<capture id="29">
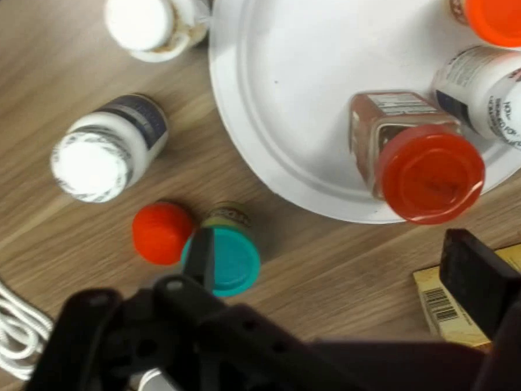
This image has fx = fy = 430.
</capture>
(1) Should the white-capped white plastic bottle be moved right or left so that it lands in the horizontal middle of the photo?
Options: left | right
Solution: left
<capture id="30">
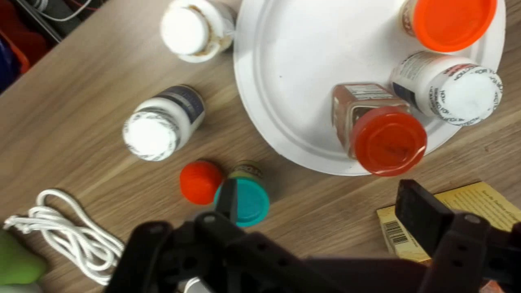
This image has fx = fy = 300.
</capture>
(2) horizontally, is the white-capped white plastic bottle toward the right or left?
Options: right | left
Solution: right
